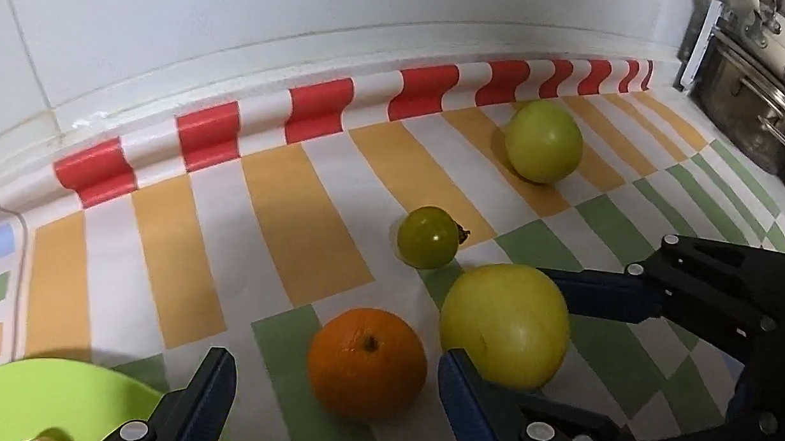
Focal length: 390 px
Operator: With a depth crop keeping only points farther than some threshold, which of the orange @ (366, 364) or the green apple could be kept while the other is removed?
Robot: the green apple
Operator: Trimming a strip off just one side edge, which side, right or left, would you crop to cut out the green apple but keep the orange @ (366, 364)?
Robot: right
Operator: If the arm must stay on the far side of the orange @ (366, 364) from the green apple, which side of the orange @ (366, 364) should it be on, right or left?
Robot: left
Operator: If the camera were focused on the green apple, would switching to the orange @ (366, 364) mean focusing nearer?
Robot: yes
